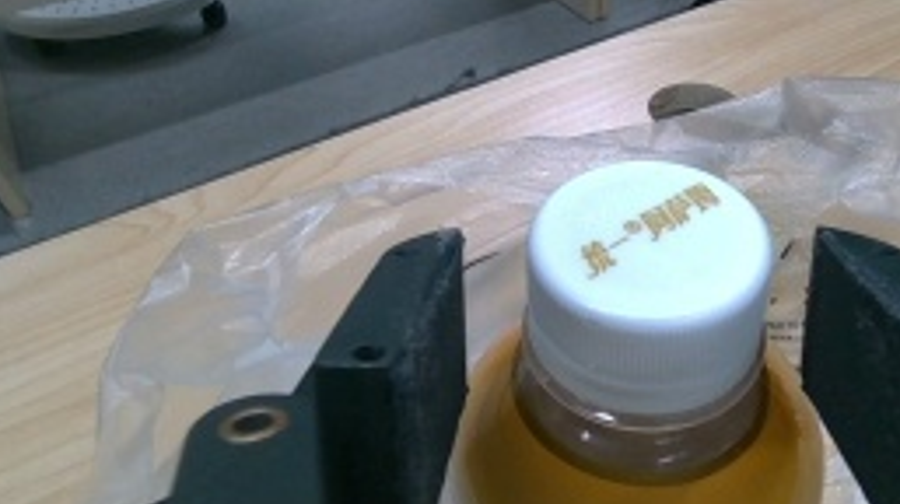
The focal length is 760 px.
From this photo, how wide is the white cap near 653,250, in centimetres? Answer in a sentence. Edge to edge, the white cap near 653,250 spans 2.7 cm.
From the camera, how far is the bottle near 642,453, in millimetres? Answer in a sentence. The z-distance from the camera to the bottle near 642,453 is 97 mm.
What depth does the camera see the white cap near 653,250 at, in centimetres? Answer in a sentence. Looking through the camera, the white cap near 653,250 is about 8.9 cm away.
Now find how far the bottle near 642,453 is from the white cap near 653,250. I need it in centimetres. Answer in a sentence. As the crow flies, the white cap near 653,250 to the bottle near 642,453 is 2.7 cm.
